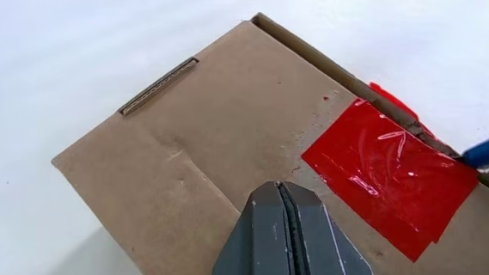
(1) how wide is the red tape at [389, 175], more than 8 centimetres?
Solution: no
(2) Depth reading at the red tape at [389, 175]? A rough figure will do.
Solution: 11 centimetres from the camera.
